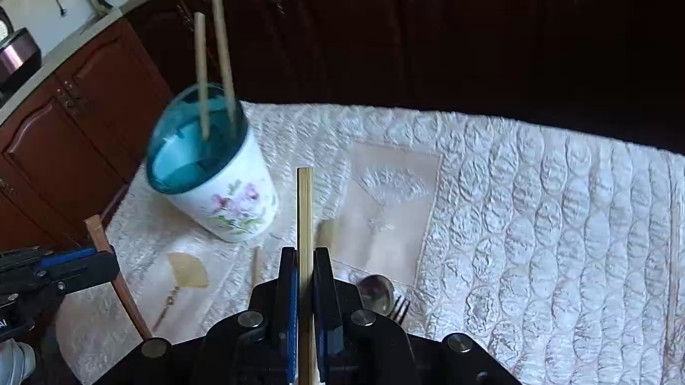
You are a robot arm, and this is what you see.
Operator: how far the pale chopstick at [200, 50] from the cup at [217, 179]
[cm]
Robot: 14 cm.
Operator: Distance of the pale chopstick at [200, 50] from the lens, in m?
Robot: 0.29 m.
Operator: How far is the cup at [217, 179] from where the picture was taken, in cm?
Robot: 26 cm.
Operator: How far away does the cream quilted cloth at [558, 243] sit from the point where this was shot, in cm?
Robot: 20 cm.
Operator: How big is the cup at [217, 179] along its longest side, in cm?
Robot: 17 cm.
